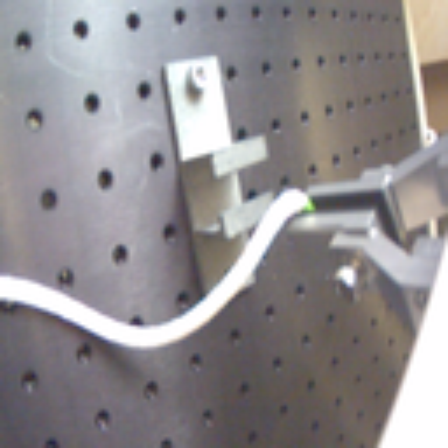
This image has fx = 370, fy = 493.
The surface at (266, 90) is 0.00 m above the work surface.
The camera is 0.14 m above the work surface.
